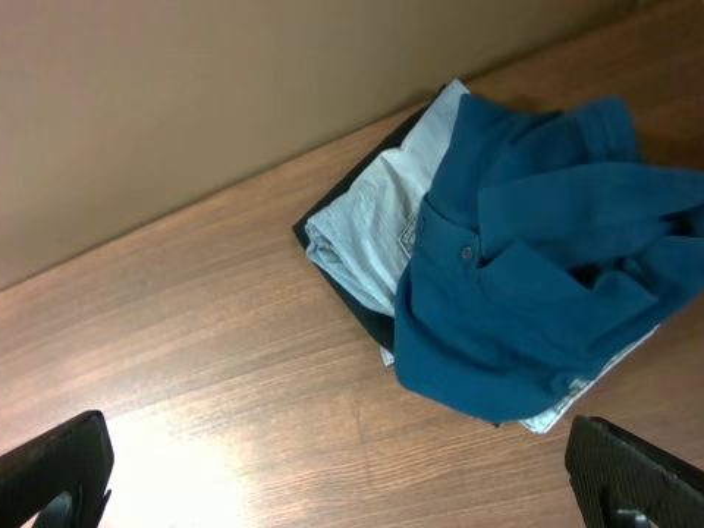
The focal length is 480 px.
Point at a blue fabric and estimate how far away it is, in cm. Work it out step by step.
Position in the image: (574, 235)
Edge pixels: (504, 420), (624, 106)
Size in pixels = sqrt((624 - 504)^2 + (420 - 106)^2) = 336 px
Physical size ≈ 24.6 cm
Distance from the camera = focal length * physical size / size in pixels = 480 * 24.6 / 336 = 35.1 cm
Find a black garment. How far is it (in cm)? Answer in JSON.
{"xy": [377, 321], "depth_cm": 44.9}
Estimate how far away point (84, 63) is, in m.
0.381
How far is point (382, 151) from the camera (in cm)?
51.5
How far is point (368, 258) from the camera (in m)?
0.444
